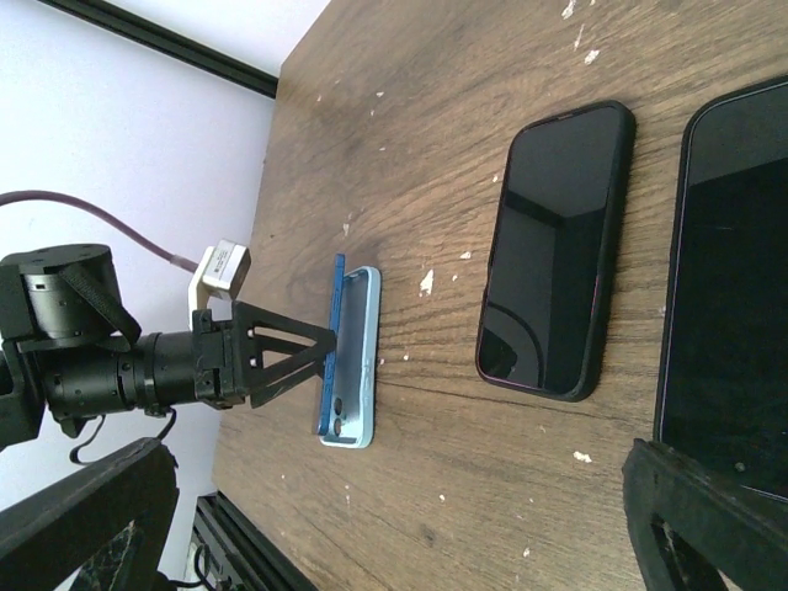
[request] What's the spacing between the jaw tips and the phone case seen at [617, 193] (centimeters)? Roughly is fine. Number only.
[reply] 19
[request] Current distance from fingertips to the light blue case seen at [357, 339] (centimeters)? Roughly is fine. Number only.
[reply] 31
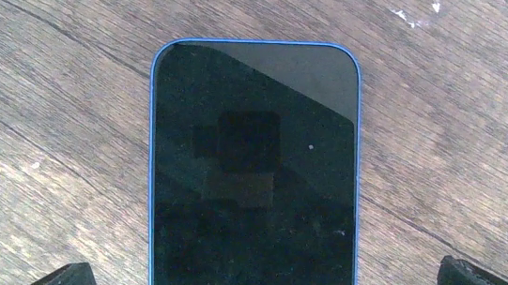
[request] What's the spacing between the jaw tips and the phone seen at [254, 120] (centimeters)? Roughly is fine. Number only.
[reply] 5
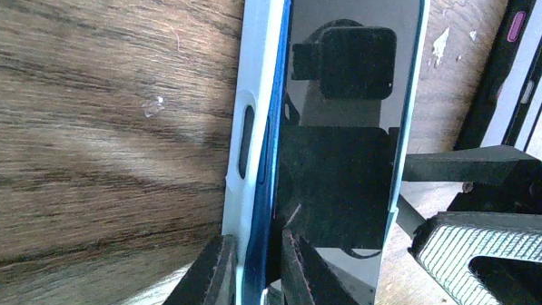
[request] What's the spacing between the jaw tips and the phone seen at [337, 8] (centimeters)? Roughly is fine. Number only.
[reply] 7
